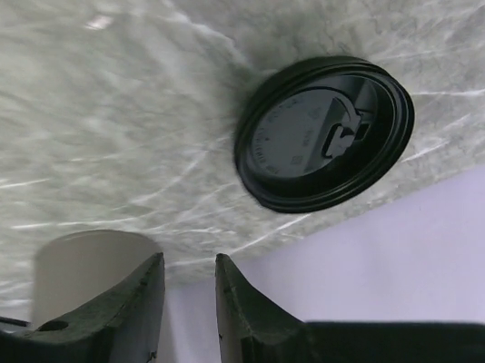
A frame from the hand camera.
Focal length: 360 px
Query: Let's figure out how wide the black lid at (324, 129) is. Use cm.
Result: 8.8 cm
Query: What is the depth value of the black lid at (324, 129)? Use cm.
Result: 19.2 cm
